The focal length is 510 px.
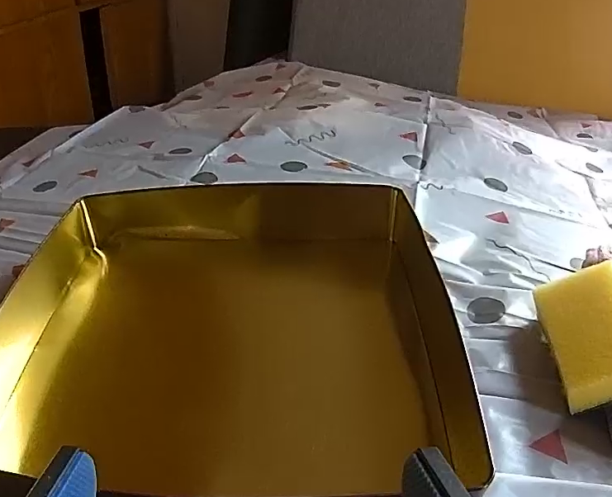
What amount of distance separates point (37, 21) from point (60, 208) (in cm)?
74.9

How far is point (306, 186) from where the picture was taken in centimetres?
41.3

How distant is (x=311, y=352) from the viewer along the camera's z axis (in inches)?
12.82

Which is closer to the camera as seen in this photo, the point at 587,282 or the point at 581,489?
the point at 581,489

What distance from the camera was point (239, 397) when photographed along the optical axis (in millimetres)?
292

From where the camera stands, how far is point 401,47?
3.274ft

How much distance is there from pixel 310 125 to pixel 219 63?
95.4cm

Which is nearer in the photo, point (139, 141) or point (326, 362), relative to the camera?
point (326, 362)

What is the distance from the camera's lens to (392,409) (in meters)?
0.287

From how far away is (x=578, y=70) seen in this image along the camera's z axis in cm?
87.8

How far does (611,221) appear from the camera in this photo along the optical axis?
0.544 m

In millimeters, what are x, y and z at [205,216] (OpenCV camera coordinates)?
(-85, -28, 427)

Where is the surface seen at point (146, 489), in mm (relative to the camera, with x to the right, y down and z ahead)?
(-82, 126, 235)

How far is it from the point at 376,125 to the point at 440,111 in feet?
0.360

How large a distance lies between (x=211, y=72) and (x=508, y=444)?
4.779 ft

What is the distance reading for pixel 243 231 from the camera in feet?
1.419

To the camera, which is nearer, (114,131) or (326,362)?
(326,362)

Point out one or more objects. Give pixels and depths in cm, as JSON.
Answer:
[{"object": "empty gold tin", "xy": [448, 315], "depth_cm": 28.1}]
